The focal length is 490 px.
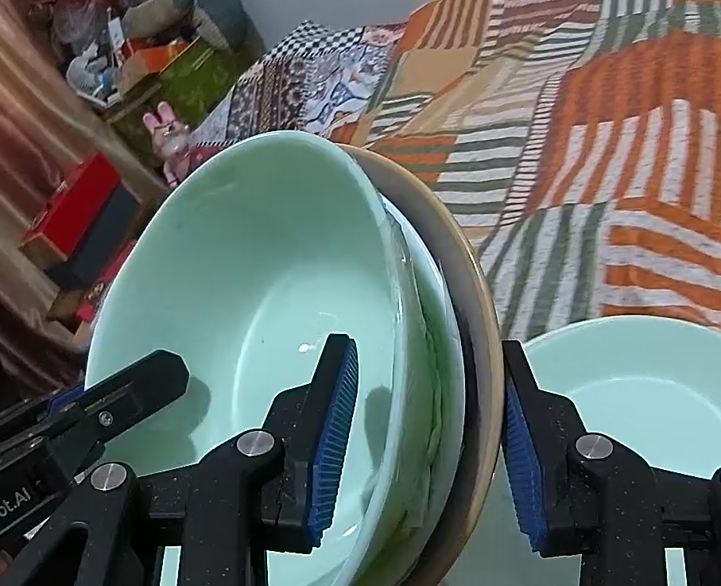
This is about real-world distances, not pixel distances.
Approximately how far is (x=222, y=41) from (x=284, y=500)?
1735 millimetres

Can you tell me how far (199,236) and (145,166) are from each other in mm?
1766

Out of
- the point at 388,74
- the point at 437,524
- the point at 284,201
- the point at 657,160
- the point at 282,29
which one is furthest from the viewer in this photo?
the point at 282,29

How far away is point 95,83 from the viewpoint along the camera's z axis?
152.8cm

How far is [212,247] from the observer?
0.548 ft

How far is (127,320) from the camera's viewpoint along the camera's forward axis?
17.0cm

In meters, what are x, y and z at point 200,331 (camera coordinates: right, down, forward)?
(-0.059, 0.015, 0.176)

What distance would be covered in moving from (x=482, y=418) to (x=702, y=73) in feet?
1.233

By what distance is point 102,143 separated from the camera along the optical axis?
155.1cm

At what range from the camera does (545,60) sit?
0.516m

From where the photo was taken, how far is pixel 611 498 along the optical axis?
6.3 centimetres

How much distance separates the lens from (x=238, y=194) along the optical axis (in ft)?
0.502

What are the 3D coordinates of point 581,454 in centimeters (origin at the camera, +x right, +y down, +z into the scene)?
(3.6, 2.8, 7.3)

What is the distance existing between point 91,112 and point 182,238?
5.794 feet

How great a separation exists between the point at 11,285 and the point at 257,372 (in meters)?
1.616

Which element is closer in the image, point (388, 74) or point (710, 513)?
point (710, 513)

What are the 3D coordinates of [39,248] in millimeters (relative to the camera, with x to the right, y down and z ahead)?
(-720, -74, 926)

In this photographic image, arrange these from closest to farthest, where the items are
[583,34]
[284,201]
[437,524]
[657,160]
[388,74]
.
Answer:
[437,524] → [284,201] → [657,160] → [583,34] → [388,74]

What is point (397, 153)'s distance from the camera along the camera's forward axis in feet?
1.570

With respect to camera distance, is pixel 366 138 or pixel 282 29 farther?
pixel 282 29

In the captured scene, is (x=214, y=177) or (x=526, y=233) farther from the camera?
(x=526, y=233)

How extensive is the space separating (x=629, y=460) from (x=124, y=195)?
1.212 m

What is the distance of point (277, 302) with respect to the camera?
0.168 metres
